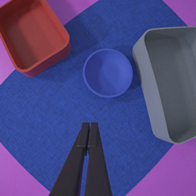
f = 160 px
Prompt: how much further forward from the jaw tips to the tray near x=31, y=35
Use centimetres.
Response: 19.9 cm.

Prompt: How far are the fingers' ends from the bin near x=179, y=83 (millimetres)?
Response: 253 mm.

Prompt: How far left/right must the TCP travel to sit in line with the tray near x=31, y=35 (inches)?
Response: 4.9 in to the left.

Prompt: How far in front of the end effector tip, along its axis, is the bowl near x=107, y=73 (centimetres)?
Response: 18.2 cm.

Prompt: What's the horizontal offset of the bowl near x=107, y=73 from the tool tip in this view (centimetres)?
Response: 1.6 cm to the right.

